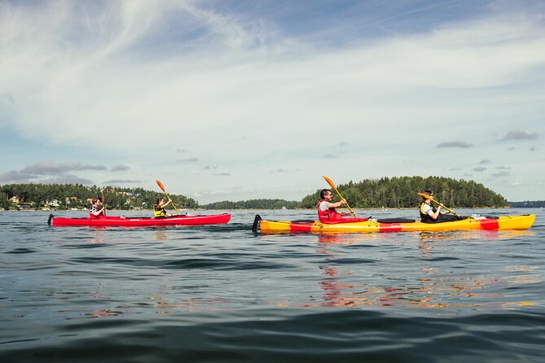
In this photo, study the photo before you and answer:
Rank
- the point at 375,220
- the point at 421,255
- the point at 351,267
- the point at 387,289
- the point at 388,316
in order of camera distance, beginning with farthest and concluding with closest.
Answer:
the point at 375,220 > the point at 421,255 > the point at 351,267 > the point at 387,289 > the point at 388,316

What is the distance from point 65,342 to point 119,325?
2.23ft

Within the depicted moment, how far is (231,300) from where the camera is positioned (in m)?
5.76

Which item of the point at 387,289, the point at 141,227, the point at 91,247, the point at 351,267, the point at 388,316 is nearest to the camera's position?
the point at 388,316

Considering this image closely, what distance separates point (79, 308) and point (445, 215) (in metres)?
15.9

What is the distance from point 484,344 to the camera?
12.6 feet

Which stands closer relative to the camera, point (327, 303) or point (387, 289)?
point (327, 303)

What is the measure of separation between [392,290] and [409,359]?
2943 mm

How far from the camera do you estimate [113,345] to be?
3805 mm

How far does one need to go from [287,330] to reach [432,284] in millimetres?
3462

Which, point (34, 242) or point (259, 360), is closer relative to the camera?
point (259, 360)

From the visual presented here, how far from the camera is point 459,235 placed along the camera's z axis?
16.3 m

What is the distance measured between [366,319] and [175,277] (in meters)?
4.10

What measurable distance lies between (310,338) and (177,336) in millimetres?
1258

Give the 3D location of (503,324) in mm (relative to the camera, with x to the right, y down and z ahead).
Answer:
(2390, 1477, 4492)

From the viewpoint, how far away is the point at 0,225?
3206 centimetres

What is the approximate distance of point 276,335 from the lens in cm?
417

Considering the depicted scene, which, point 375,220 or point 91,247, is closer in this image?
point 91,247

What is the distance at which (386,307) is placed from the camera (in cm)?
526

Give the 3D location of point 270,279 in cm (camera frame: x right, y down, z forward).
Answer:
(-3, 172, 761)

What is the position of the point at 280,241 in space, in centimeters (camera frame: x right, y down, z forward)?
(29, 215, 1559)

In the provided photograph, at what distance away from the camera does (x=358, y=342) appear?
156 inches

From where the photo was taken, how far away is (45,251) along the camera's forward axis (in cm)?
1271
